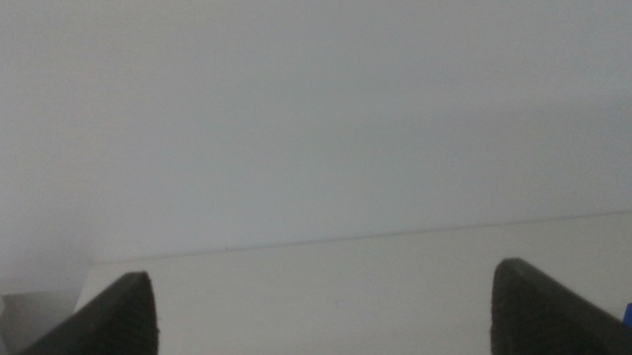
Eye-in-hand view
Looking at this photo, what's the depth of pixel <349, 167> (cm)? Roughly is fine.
It's about 69 cm away.
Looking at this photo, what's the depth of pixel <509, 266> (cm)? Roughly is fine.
It's about 11 cm away.
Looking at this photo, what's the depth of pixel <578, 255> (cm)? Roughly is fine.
It's about 68 cm away.
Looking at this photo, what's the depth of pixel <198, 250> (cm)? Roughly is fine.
It's about 71 cm away.
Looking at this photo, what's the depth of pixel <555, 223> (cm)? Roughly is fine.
It's about 75 cm away.
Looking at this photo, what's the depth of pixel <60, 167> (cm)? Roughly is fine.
It's about 64 cm away.
